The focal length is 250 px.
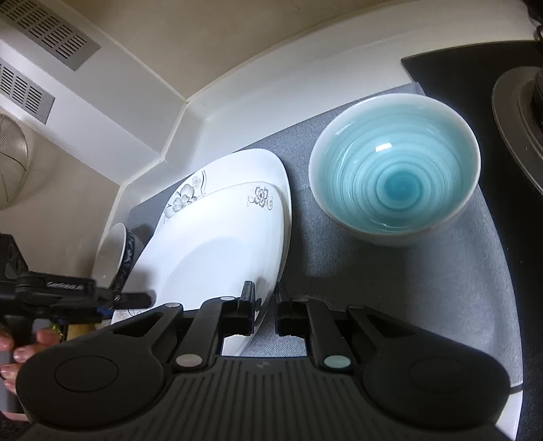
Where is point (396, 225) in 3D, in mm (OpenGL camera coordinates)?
(96, 2, -169)

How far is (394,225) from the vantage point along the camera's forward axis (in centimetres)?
17.0

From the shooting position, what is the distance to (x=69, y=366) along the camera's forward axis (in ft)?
0.138

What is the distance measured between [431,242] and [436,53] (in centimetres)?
25.5

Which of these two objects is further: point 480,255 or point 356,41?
point 356,41

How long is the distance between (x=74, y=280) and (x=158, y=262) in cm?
9.8

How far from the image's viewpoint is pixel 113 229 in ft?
1.138

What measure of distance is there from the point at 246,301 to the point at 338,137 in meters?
0.146

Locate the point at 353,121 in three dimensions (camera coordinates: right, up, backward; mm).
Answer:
(70, 85, -181)

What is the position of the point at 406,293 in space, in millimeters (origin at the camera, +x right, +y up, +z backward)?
(93, -44, -146)

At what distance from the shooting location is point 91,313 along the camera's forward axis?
20.0 cm

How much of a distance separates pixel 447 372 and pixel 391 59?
13.49 inches

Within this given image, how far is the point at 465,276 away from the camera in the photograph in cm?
12.4

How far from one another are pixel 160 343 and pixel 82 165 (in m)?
0.455

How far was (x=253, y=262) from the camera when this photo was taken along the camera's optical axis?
18.9 cm

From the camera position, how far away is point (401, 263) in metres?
0.156

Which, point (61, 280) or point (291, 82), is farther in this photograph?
point (291, 82)

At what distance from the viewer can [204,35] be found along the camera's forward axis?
304 millimetres

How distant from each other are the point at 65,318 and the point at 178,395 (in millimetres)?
234

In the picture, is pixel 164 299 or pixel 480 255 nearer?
pixel 480 255

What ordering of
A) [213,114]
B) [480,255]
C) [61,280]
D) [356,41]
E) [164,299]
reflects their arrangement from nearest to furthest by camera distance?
1. [480,255]
2. [61,280]
3. [164,299]
4. [356,41]
5. [213,114]

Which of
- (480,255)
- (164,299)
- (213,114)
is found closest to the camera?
(480,255)

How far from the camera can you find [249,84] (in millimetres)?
380
